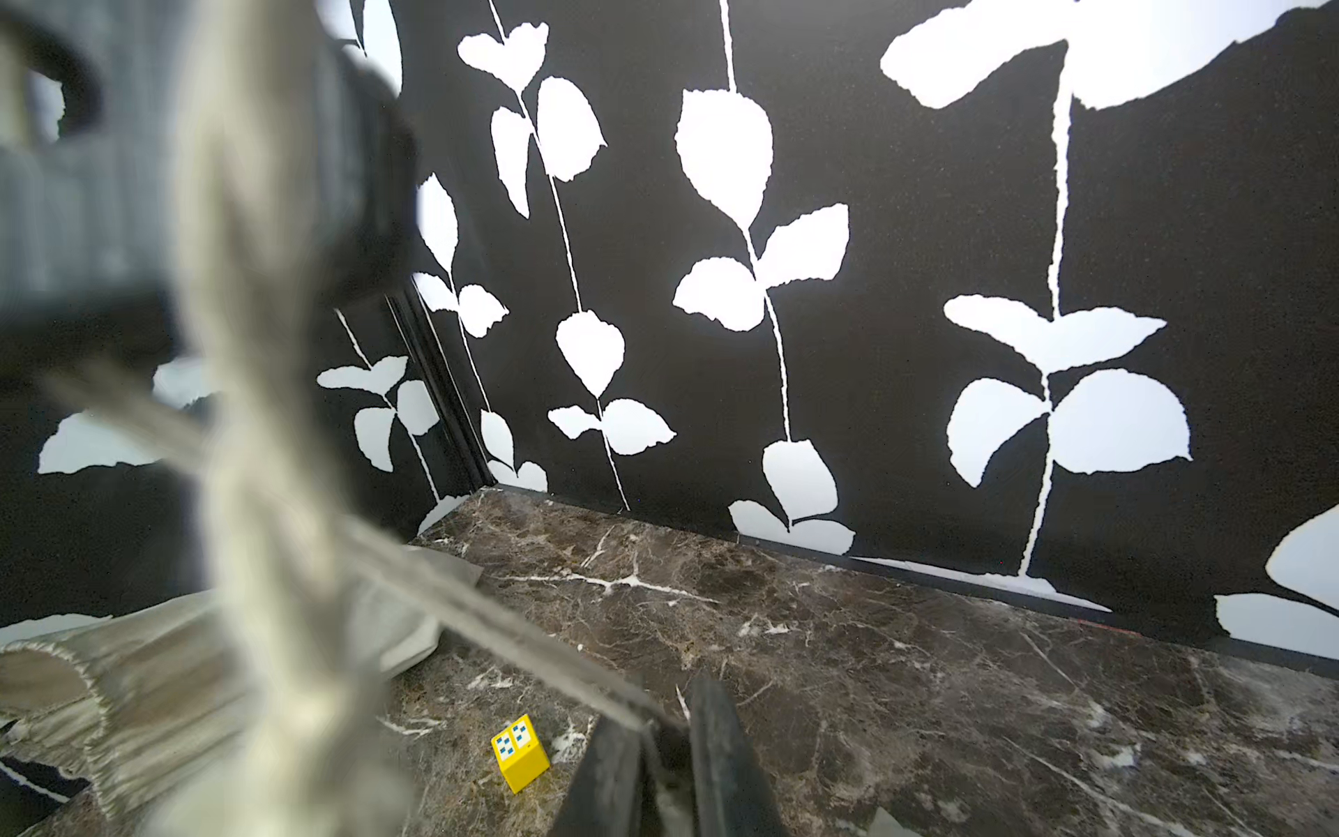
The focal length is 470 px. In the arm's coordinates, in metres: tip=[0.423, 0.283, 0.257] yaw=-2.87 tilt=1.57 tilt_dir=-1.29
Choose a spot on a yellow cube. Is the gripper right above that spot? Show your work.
Yellow cube: pixel (518, 748)
Where the gripper would land: below the picture
Gap right in the picture ≈ -0.157 m
Gap up in the picture ≈ 0.143 m
Picture right, in the arm's axes = (cos(yaw), sin(yaw)) = (cos(-2.87), sin(-2.87)) = (-0.963, -0.268)
Picture up, in the arm's axes = (-sin(yaw), cos(yaw)) = (0.268, -0.963)
Move = gap right × picture right + gap up × picture up = -0.157 × (-0.963, -0.268) + 0.143 × (0.268, -0.963) = (0.190, -0.096) m
Goal = tip + move = (0.423, 0.283) + (0.190, -0.096) = (0.613, 0.187) m
Distance to move = √(0.190² + (-0.096)²) = 0.213 m
Lined up (within 0.02 m)? 0.213 ≥ 0.02, so no
